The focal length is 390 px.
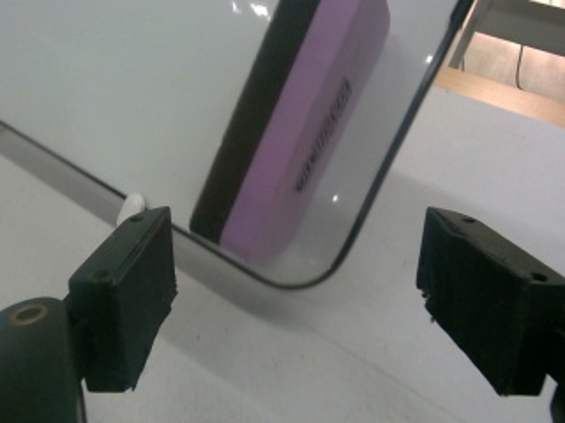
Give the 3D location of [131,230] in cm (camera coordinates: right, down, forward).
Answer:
(-3.4, 0.4, 8.5)

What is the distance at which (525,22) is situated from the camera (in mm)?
1537

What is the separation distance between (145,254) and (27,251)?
7.26 inches

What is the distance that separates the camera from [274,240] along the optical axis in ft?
0.509

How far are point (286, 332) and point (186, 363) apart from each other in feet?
0.174

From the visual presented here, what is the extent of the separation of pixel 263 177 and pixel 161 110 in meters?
0.100

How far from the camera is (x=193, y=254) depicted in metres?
0.227

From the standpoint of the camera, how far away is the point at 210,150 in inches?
7.65

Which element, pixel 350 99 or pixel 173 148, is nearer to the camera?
pixel 350 99

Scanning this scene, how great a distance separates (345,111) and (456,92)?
27.8 centimetres

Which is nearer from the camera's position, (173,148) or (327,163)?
(327,163)

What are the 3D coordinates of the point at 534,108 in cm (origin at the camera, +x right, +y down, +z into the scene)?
(27.0, -11.1, 42.5)

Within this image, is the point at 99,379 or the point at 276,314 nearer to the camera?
the point at 99,379

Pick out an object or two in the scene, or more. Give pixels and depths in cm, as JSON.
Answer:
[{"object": "whiteboard", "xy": [66, 80], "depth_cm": 22.8}, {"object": "purple eraser", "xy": [290, 133], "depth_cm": 13.4}]

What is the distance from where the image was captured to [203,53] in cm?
19.4

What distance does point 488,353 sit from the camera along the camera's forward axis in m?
0.078

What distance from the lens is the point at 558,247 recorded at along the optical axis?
0.262 meters

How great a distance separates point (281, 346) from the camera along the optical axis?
196 millimetres
